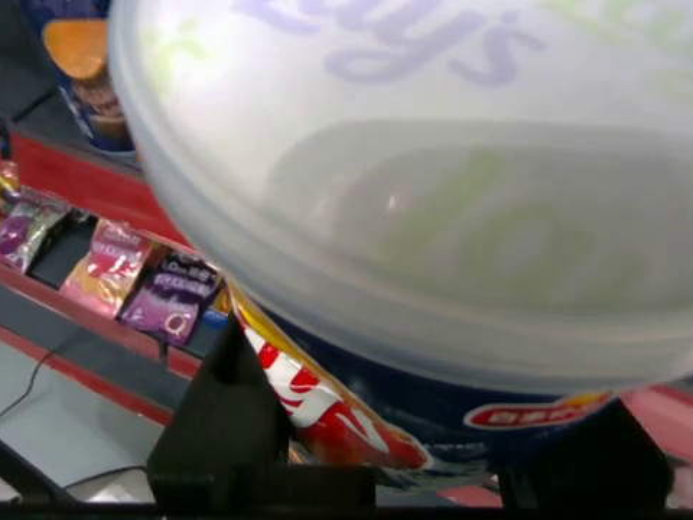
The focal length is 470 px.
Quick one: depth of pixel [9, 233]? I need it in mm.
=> Approximately 770 mm.
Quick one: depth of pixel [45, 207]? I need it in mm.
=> Approximately 788 mm.
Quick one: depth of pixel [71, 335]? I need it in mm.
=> Approximately 1102 mm.
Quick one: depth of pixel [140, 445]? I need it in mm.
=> Approximately 1052 mm.
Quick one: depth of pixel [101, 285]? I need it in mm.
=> Approximately 728 mm.
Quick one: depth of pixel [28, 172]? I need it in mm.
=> Approximately 354 mm.
